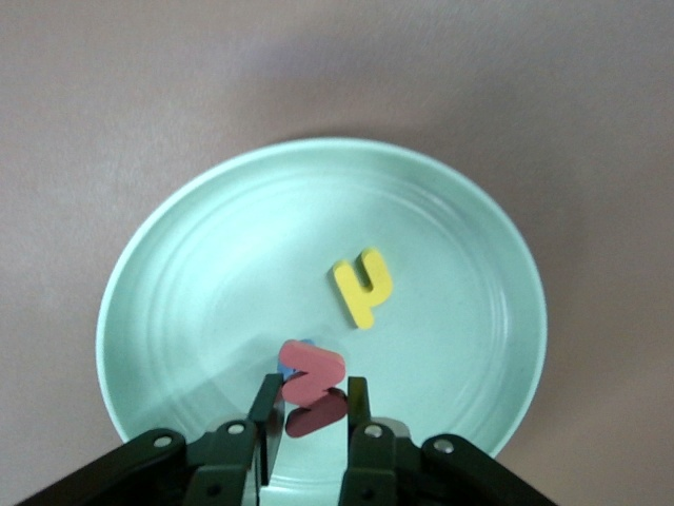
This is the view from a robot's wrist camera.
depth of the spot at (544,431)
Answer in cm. 24
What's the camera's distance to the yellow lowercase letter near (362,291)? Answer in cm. 19
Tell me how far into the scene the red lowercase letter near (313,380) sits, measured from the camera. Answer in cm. 15
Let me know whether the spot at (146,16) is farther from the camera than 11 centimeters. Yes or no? yes
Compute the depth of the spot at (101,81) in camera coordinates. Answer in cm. 16
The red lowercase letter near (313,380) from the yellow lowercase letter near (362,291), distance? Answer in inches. 2
